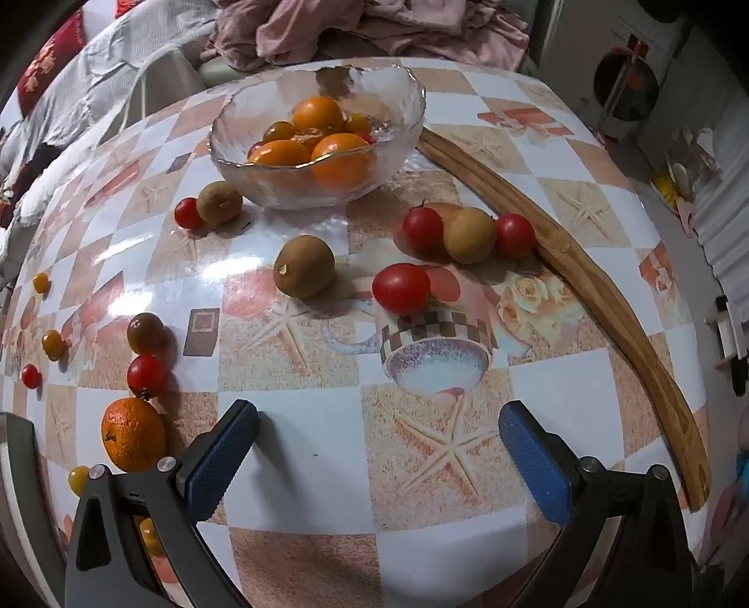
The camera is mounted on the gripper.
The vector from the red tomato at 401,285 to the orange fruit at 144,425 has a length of 13 centimeters.
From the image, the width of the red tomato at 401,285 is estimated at 2 centimeters.
